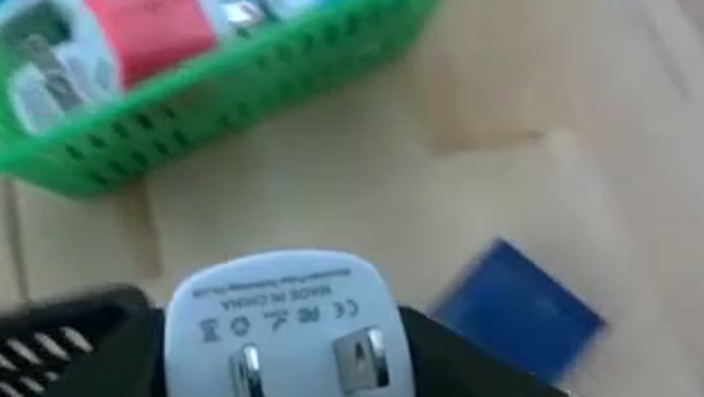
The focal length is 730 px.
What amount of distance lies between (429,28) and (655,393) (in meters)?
0.125

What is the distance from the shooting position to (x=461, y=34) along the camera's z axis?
0.245 meters

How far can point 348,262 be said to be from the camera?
93 mm

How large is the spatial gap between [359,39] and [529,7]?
69 millimetres

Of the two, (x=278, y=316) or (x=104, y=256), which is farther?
(x=104, y=256)

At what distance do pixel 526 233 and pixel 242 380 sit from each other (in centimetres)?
14.8

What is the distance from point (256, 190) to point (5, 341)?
0.294 feet

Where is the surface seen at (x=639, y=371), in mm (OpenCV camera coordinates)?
(73, 45, 205)

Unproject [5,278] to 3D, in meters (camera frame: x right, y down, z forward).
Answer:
(-0.107, 0.025, 0.212)

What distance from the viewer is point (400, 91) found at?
237mm

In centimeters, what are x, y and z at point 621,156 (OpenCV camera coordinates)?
(7.6, -1.2, 22.9)

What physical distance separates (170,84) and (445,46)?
4.07 inches

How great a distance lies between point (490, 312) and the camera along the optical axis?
0.636ft

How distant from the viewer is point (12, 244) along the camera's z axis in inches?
8.48

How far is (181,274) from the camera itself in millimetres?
213

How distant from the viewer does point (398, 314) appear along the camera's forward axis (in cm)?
9.3

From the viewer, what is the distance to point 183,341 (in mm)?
86

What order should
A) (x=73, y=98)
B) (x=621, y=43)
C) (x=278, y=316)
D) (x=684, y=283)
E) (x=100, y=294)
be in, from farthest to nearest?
(x=621, y=43) → (x=684, y=283) → (x=73, y=98) → (x=100, y=294) → (x=278, y=316)

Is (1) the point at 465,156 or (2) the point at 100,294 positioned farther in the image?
(1) the point at 465,156

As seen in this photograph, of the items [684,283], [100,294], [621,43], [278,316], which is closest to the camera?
[278,316]

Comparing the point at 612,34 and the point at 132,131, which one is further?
the point at 612,34

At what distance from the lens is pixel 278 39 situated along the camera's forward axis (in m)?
0.179

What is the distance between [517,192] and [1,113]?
15.0 cm
